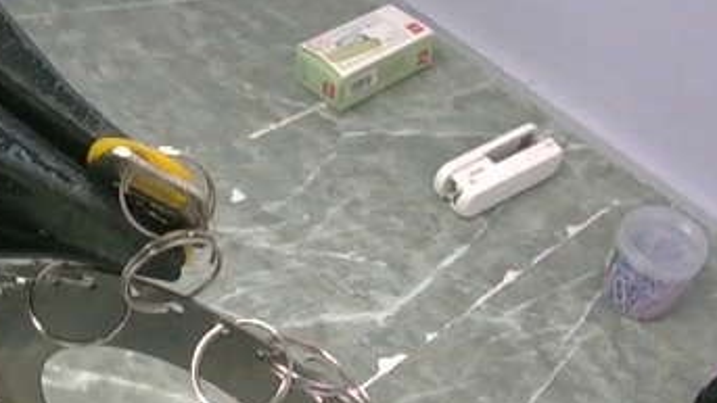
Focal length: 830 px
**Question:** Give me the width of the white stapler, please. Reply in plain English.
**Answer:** It's about 4.5 cm across.

